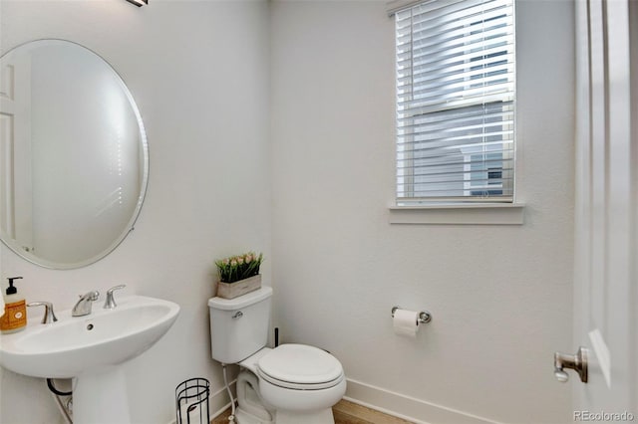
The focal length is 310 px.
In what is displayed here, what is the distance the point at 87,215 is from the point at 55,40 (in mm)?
668

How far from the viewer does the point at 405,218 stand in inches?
69.9

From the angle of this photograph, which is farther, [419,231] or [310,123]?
[310,123]

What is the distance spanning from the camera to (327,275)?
206 cm

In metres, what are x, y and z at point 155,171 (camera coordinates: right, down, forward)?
(-0.79, -0.19, 1.52)

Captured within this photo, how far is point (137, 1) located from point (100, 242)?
108 centimetres

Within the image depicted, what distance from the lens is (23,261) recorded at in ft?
3.57

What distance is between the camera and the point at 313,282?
211 cm

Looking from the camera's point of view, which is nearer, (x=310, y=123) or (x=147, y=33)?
(x=147, y=33)

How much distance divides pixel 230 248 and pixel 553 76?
188 centimetres

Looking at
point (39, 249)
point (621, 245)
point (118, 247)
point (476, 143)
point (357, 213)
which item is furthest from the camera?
point (357, 213)

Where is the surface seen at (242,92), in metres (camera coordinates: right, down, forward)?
(-0.49, -0.77, 2.02)

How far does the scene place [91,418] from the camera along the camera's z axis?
107 centimetres

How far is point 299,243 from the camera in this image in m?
2.16

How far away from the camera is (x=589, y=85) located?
2.11 feet

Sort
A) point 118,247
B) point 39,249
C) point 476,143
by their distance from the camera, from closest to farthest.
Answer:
point 39,249 < point 118,247 < point 476,143

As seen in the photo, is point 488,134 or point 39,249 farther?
point 488,134

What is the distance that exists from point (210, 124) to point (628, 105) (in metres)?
1.79

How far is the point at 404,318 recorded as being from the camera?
168cm

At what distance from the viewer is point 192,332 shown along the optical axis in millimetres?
1704

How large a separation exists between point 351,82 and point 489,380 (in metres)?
1.82

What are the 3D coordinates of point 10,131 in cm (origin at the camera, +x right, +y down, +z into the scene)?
(-105, -27, 107)

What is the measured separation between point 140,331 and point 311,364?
0.88 metres
